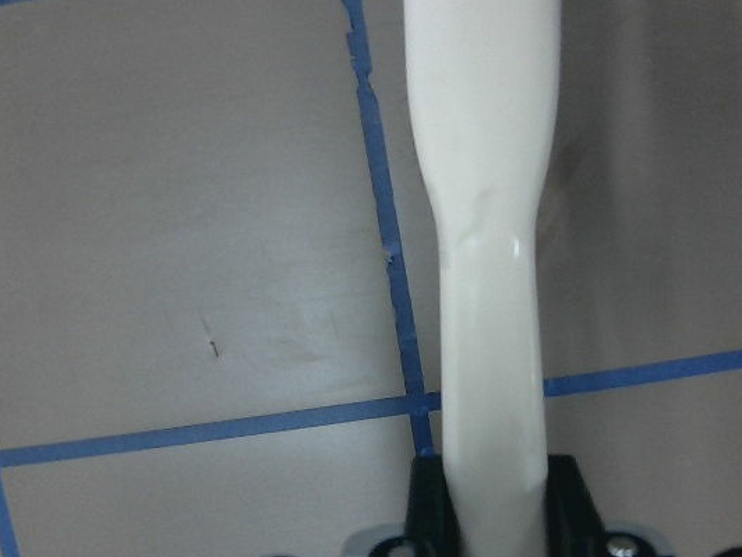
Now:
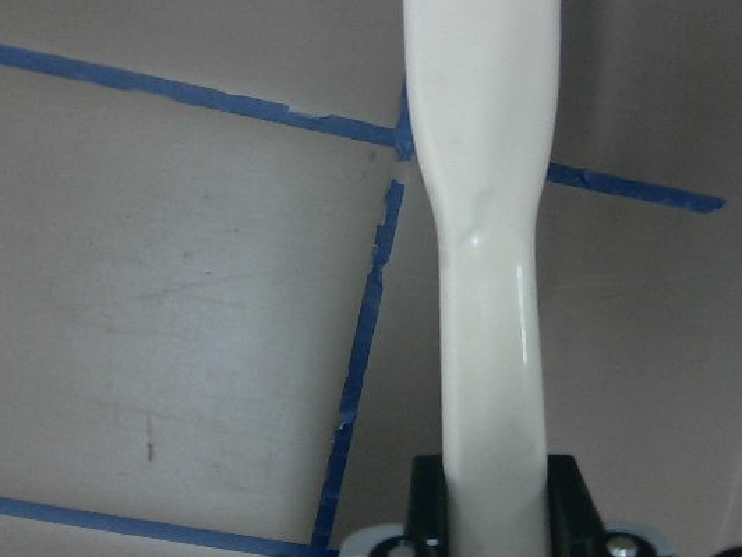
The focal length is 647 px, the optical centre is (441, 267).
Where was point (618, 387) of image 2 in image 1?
[670, 113]
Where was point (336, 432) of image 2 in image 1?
[387, 267]
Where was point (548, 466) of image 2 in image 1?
on the gripper
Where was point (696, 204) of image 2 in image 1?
out of view
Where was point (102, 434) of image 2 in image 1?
[165, 347]
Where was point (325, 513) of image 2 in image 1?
[407, 354]
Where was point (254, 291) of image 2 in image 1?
[252, 150]
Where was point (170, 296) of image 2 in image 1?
[175, 186]
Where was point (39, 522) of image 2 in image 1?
[142, 452]
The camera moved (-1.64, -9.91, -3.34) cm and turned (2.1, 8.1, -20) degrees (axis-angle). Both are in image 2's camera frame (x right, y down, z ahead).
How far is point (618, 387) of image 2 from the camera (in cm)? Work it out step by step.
Match in image 1: (670, 113)
Lens distortion: small
Corrected for the turn = (670, 113) rotated by (-2.1, -8.1, 20) degrees = (604, 211)
Parallax in y = 211 - 387 = -176 px
Pixels from centre = 211 - 267 = -56 px
Depth = (focal length * move down - pixels from centre * move ahead) / parallax = (647 * (-9.91) - (-56) * (-3.34)) / (-176) = (-6411.77 - 187.04) / (-176) = -6598.81 / (-176) = 37.5 cm
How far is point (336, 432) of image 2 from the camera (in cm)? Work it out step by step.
Match in image 1: (387, 267)
Lens distortion: small
Corrected for the turn = (387, 267) rotated by (-2.1, -8.1, 20) degrees = (294, 256)
Parallax in y = 256 - 432 = -176 px
Pixels from centre = 256 - 267 = -11 px
Depth = (focal length * move down - pixels from centre * move ahead) / parallax = (647 * (-9.91) - (-11) * (-3.34)) / (-176) = (-6411.77 - 36.74) / (-176) = -6448.51 / (-176) = 36.6 cm
